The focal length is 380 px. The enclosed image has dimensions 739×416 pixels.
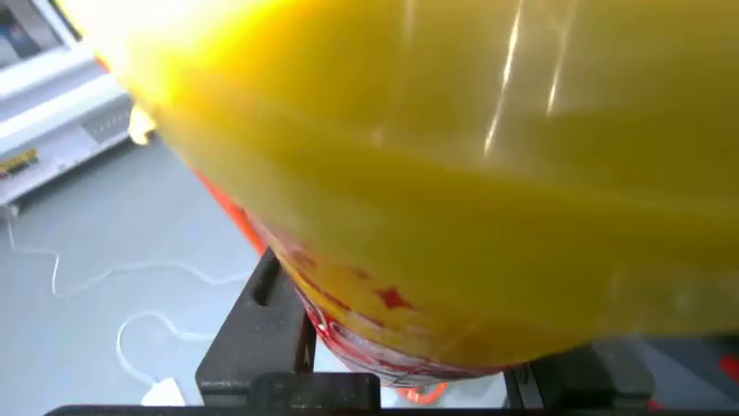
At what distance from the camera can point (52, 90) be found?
1.356 meters

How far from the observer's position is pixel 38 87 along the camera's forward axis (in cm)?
131.8

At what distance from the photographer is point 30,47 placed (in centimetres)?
135.1

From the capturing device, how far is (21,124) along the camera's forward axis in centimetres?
131.7
